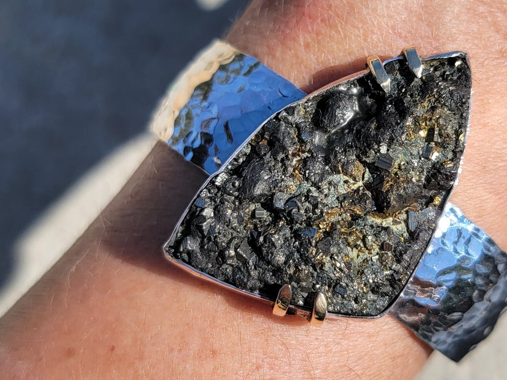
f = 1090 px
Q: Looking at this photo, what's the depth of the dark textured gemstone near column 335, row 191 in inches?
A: 6.4 inches
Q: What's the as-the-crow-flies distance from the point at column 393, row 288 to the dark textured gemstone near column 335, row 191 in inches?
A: 0.7 inches
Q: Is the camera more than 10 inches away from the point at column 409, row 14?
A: No
